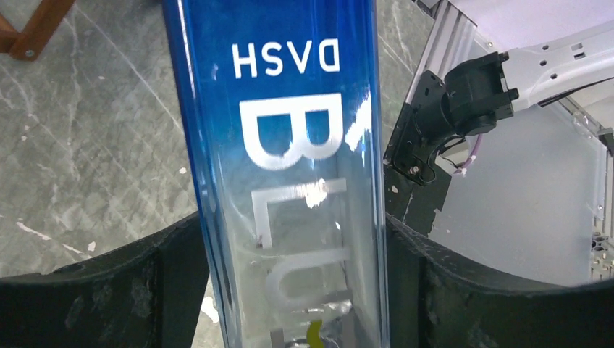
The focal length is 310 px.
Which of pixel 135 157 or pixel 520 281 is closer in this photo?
pixel 520 281

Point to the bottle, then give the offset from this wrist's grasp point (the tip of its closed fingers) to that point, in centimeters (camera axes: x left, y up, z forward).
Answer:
[289, 145], offset (-0.1, 2.7, -5.6)

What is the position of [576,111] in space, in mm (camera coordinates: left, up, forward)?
(-611, 146, 698)

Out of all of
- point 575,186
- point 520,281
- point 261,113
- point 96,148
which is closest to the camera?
point 520,281

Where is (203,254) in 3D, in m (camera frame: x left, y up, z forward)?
(0.041, -0.031, 0.124)

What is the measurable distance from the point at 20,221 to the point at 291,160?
32.0 centimetres

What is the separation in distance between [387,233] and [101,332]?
3.49 inches

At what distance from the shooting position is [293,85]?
89 millimetres

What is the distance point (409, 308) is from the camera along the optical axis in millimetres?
94

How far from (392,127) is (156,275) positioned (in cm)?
44.2

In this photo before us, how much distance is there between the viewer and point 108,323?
0.219 ft

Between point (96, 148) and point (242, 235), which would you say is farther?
point (96, 148)

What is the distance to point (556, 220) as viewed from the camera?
1.943 ft

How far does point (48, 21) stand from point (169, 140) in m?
0.150

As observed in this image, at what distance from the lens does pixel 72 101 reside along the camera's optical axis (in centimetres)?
31.9

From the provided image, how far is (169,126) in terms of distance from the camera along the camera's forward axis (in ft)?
1.153

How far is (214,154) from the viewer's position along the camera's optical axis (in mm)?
90

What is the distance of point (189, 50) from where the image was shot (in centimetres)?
8.2
